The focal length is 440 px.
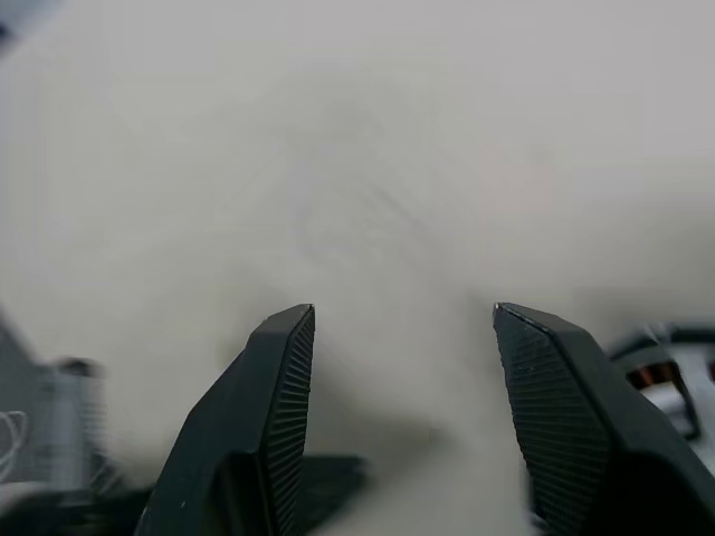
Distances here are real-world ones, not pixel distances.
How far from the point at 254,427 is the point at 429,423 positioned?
0.325 ft

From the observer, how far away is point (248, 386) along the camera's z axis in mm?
68

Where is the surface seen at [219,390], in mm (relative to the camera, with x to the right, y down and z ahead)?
(-21, 19, 69)

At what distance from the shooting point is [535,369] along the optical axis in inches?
3.16

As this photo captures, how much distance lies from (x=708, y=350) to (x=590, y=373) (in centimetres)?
8.7

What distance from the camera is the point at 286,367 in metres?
0.071

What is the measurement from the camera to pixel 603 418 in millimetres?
61

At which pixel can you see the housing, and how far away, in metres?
(663, 379), 0.126 metres

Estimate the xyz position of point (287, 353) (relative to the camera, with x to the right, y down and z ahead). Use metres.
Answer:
(-0.011, 0.015, 0.074)

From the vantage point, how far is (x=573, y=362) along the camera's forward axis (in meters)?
0.070

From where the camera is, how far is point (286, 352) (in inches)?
2.92

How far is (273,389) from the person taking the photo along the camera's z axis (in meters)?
0.067

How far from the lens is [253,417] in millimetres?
63
